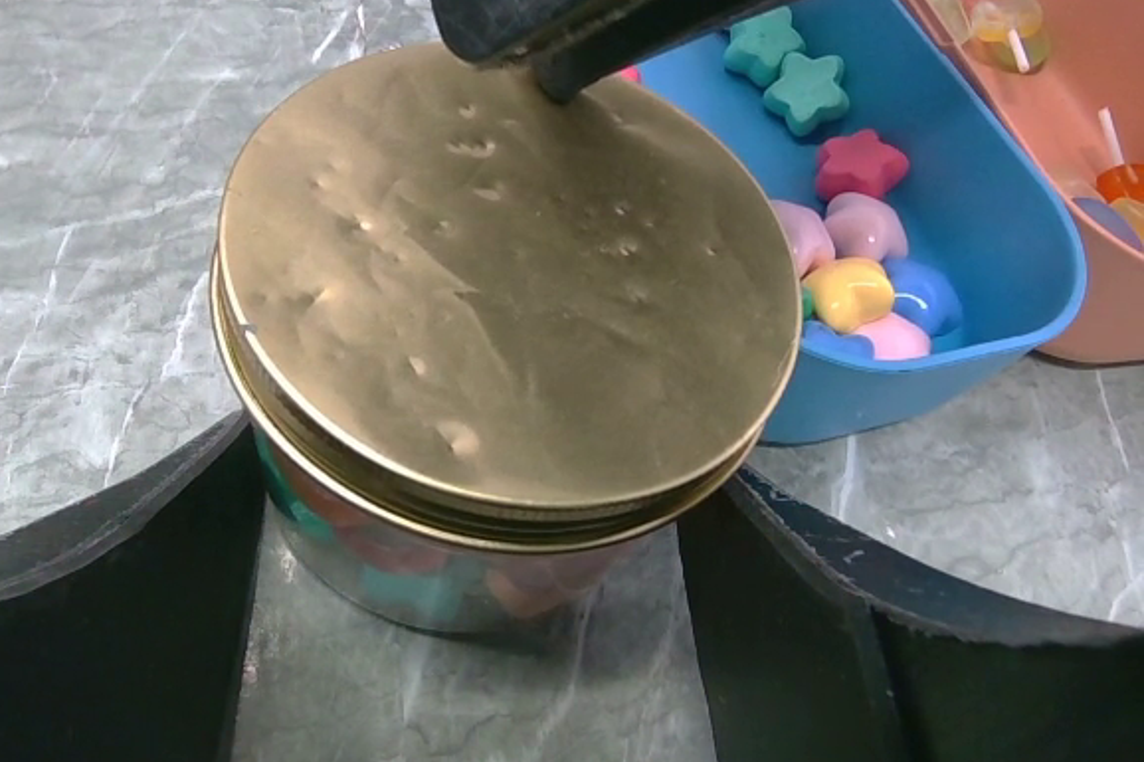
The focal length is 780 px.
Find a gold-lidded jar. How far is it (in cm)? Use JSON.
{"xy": [507, 311], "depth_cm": 9.9}
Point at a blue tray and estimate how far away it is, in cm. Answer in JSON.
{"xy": [982, 216], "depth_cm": 18.9}
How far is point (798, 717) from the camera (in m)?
0.083
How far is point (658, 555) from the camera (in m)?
0.159
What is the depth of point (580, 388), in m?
0.096
